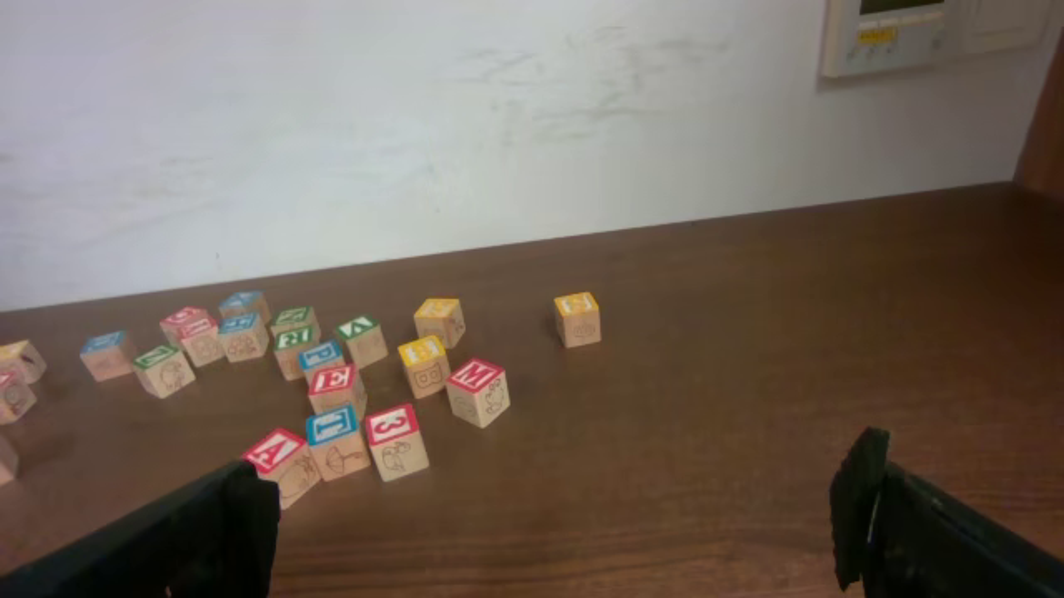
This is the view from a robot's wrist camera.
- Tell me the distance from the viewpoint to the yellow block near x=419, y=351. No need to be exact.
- 401mm
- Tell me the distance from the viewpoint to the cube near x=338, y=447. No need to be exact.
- 330mm
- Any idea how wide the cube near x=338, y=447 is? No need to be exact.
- 30mm
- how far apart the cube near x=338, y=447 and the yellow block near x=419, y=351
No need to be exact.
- 95mm
